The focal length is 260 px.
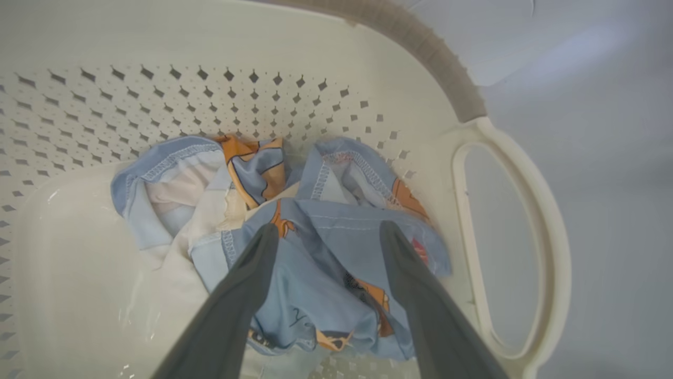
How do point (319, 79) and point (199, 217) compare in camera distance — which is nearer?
point (319, 79)

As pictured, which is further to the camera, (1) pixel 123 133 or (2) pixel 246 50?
(1) pixel 123 133

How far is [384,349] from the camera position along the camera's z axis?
5.46 inches

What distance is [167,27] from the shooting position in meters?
0.094

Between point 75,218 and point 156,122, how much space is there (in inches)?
4.17

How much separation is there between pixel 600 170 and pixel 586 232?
10.3 cm

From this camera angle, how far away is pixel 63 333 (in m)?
0.166

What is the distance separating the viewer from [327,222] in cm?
14.1

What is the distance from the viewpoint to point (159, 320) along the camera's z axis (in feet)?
0.614

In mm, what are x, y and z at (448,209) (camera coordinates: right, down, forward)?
(55, 13, 128)

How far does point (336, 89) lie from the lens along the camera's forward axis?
0.140 metres

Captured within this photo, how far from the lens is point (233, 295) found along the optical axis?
7.1 centimetres

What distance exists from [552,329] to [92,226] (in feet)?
0.916

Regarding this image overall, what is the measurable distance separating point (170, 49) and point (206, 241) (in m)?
0.137

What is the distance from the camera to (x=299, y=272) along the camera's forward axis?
13.1 cm

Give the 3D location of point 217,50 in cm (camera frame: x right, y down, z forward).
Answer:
(-5.2, -5.8, 10.9)

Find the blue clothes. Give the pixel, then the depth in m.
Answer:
(336, 263), 0.138 m

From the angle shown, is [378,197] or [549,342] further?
[378,197]

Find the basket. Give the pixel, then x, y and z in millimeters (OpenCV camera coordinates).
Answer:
[158,106], at (-99, -43, 139)
